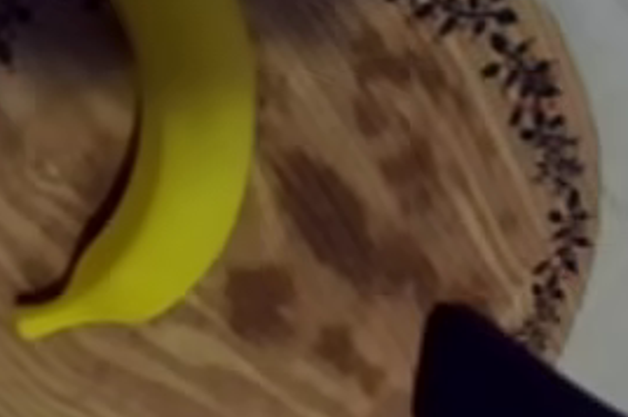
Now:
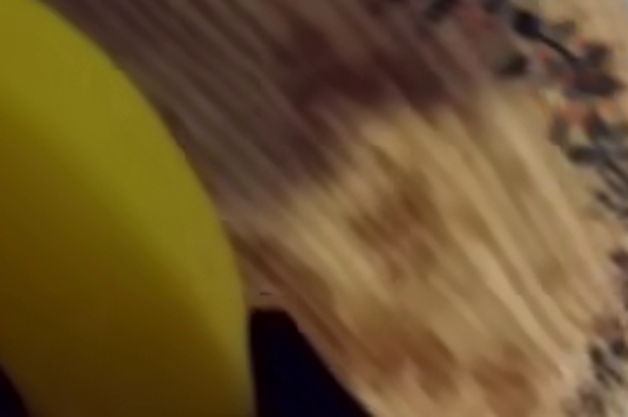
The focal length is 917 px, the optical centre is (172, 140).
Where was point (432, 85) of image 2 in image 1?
[439, 76]
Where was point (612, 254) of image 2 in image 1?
[549, 212]
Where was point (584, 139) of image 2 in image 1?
[531, 124]
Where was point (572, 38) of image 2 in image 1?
[526, 55]
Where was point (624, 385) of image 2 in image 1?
[557, 320]
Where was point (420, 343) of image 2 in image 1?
[417, 263]
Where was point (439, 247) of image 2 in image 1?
[434, 192]
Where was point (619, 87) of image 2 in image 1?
[555, 91]
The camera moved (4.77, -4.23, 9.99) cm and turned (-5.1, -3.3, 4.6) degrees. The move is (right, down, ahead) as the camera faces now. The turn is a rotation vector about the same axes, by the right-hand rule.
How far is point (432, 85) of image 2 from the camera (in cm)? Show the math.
Match in image 1: (439, 76)
Lens distortion: too large to triangulate
Depth ≈ 17.8 cm
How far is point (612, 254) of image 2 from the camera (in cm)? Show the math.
Match in image 1: (549, 212)
Lens distortion: too large to triangulate
Depth ≈ 21.1 cm
